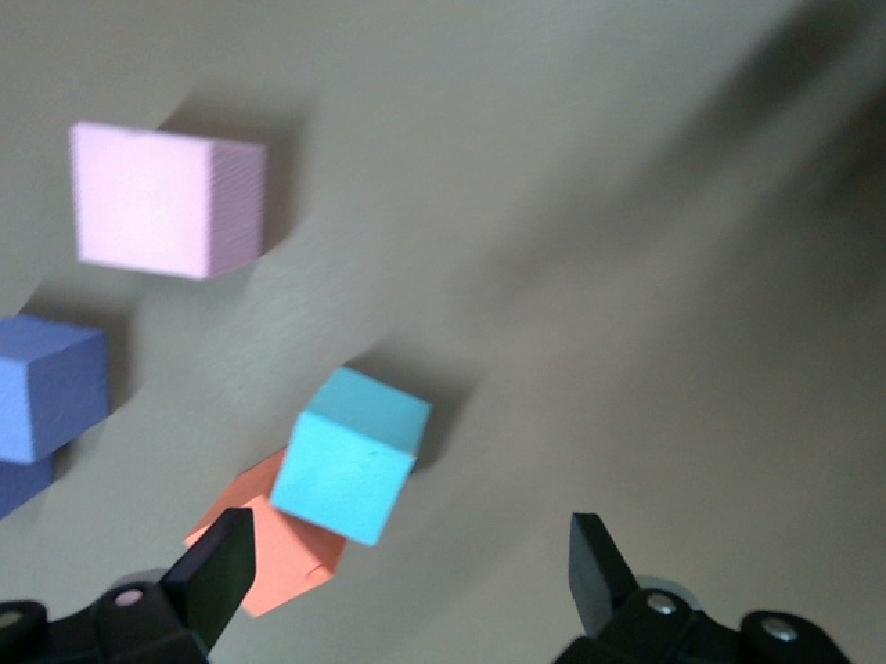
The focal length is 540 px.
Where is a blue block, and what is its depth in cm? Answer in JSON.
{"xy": [349, 462], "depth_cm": 26.4}
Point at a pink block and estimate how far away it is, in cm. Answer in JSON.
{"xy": [168, 204], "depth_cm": 23.6}
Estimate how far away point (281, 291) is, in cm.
30.5
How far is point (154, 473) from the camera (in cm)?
34.9
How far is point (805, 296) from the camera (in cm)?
28.0
